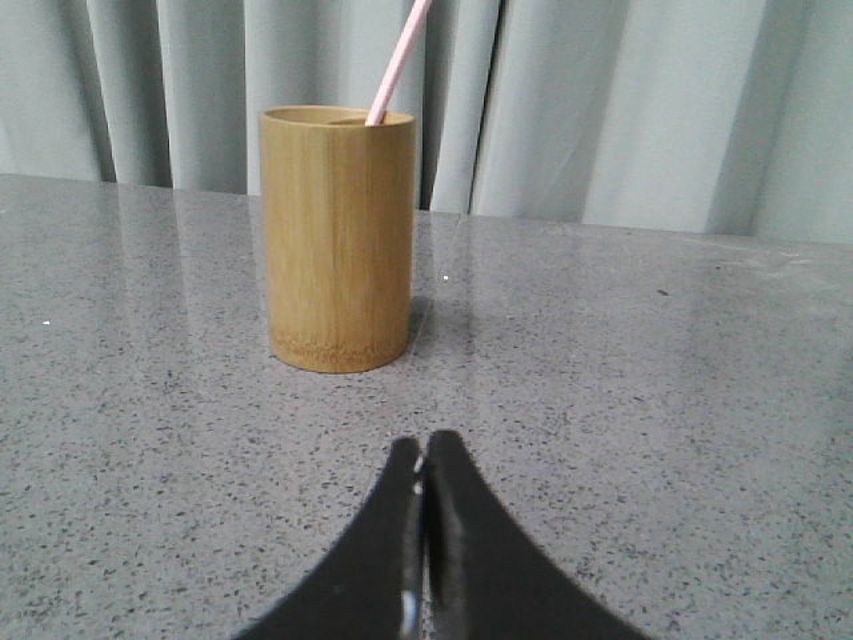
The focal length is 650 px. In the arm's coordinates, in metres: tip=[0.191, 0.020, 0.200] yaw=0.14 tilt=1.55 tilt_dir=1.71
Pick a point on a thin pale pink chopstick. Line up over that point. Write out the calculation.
Thin pale pink chopstick: pixel (396, 60)
Where the gripper would land: below the image
Gap right in the image ≈ -0.019 m
Gap up in the image ≈ 0.286 m
Image right, in the arm's axes = (cos(yaw), sin(yaw)) = (cos(0.14), sin(0.14)) = (0.990, 0.140)
Image up, in the arm's axes = (-sin(yaw), cos(yaw)) = (-0.140, 0.990)
Move = gap right × image right + gap up × image up = -0.019 × (0.990, 0.140) + 0.286 × (-0.140, 0.990) = (-0.059, 0.280) m
Goal = tip + move = (0.191, 0.020) + (-0.059, 0.280) = (0.132, 0.300) m
Distance to move = √((-0.059)² + 0.280²) = 0.286 m
Lined up already (within 0.02 m)? 0.286 ≥ 0.02, so no
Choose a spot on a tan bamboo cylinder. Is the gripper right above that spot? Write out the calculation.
Tan bamboo cylinder: pixel (337, 240)
Where the gripper would land: below the image
Gap right in the image ≈ -0.045 m
Gap up in the image ≈ 0.209 m
Image right, in the arm's axes = (cos(yaw), sin(yaw)) = (cos(0.14), sin(0.14)) = (0.990, 0.140)
Image up, in the arm's axes = (-sin(yaw), cos(yaw)) = (-0.140, 0.990)
Move = gap right × image right + gap up × image up = -0.045 × (0.990, 0.140) + 0.209 × (-0.140, 0.990) = (-0.074, 0.201) m
Goal = tip + move = (0.191, 0.020) + (-0.074, 0.201) = (0.117, 0.221) m
Distance to move = √((-0.074)² + 0.201²) = 0.214 m
Lined up (within 0.02 m)? 0.214 ≥ 0.02, so no
